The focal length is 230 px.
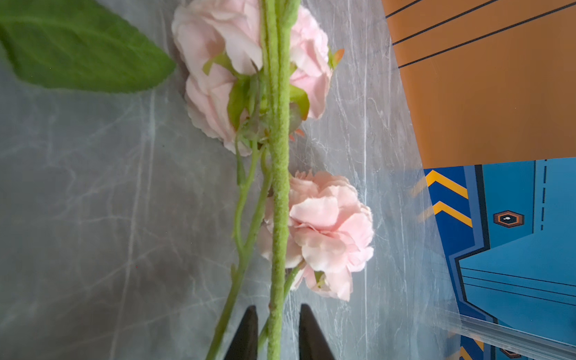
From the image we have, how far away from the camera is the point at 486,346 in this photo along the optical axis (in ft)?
2.32

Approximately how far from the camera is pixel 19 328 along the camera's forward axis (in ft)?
0.22

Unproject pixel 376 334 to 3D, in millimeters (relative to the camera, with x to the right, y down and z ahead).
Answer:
(98, 161, 257)

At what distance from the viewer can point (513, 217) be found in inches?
18.35

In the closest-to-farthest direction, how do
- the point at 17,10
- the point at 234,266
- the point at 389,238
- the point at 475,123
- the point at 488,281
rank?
the point at 17,10
the point at 234,266
the point at 389,238
the point at 475,123
the point at 488,281

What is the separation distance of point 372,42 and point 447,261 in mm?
595

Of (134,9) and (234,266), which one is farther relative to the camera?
(234,266)

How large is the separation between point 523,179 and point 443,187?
11.3cm

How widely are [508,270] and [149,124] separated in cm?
76.4

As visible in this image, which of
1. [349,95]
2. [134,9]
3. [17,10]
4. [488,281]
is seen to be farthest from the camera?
[488,281]

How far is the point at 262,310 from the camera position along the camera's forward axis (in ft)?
0.45

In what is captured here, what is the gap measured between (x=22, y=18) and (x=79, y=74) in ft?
0.06

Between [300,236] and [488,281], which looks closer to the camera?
[300,236]

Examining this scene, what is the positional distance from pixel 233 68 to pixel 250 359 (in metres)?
0.10

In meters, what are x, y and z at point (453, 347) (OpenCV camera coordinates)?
(0.417, 0.396, 0.595)

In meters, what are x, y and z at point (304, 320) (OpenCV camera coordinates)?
(0.006, 0.046, 0.080)

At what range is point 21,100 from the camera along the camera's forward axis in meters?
0.07

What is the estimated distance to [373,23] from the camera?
0.28 m

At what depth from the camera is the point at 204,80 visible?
95mm

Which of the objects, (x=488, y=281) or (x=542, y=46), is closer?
(x=542, y=46)

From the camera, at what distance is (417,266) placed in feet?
1.26

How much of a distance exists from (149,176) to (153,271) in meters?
0.04

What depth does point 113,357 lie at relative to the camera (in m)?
0.08
